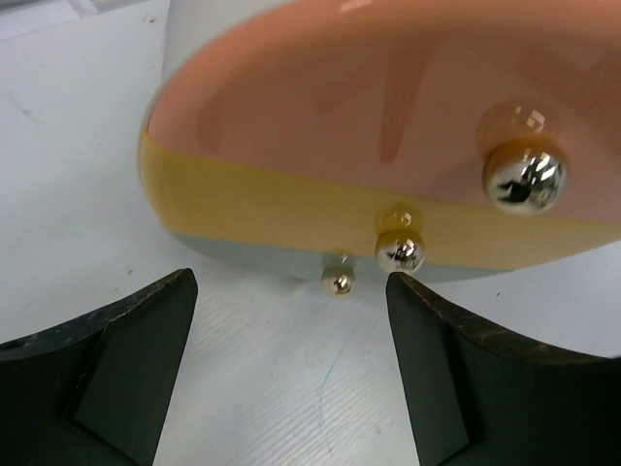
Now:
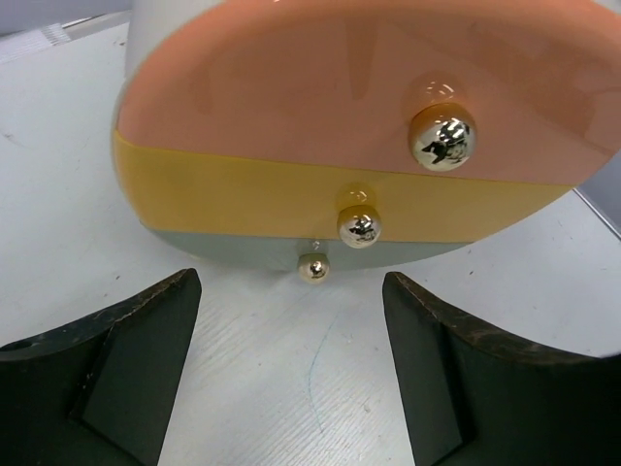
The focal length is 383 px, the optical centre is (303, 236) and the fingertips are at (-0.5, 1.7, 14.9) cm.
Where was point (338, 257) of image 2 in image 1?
[365, 273]
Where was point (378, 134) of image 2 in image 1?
[445, 162]
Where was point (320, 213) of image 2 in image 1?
[356, 232]
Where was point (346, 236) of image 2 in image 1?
[384, 260]
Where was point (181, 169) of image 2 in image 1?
[213, 181]
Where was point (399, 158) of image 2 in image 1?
[461, 187]
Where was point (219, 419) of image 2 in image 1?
[224, 429]
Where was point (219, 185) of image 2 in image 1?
[251, 200]
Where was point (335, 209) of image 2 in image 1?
[374, 230]
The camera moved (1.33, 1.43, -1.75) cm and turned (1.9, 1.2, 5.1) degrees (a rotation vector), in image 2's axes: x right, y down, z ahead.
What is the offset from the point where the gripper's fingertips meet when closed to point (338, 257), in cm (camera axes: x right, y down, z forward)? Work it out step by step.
Same point in image 1: (365, 273)
Lens distortion: small
Corrected for the turn = (365, 273) rotated by (-1.9, -1.2, -5.1) degrees = (361, 280)
Shift in x = 361 - 338 = 23 px
Pixels from centre = 361 - 303 = 58 px
Depth = (focal length * move right - pixels from centre * move ahead) / shift = (383 * 1.33 - 58 * (-1.75)) / 23 = (509.39 - (-101.5)) / 23 = 610.89 / 23 = 26.6 cm
Right of the camera = (x - centre x) * depth / focal length = (338 - 303) * 26.6 / 383 = 2.4 cm
Down from the camera = (y - centre y) * depth / focal length = (257 - 236) * 26.6 / 383 = 1.5 cm
Offset = (right, down, depth) - fingertips = (2.4, 1.5, 26.6) - (-0.5, 1.7, 14.9) = (2.9, -0.2, 11.7) cm
Would the fingertips close on that exact spot? no
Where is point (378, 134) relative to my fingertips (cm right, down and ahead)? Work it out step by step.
Same point in image 1: (445, 162)
Lens distortion: small
Corrected for the turn = (445, 162) rotated by (-1.9, -1.2, -5.1) degrees = (429, 164)
Shift in x = 429 - 378 = 51 px
Pixels from centre = 429 - 303 = 126 px
Depth = (focal length * move right - pixels from centre * move ahead) / shift = (383 * 1.33 - 126 * (-1.75)) / 51 = (509.39 - (-220.5)) / 51 = 729.89 / 51 = 14.3 cm
Right of the camera = (x - centre x) * depth / focal length = (378 - 303) * 14.3 / 383 = 2.8 cm
Down from the camera = (y - centre y) * depth / focal length = (134 - 236) * 14.3 / 383 = -3.8 cm
Offset = (right, down, depth) - fingertips = (2.8, -3.8, 14.3) - (-0.5, 1.7, 14.9) = (3.3, -5.5, -0.6) cm
Would the fingertips close on that exact spot? no
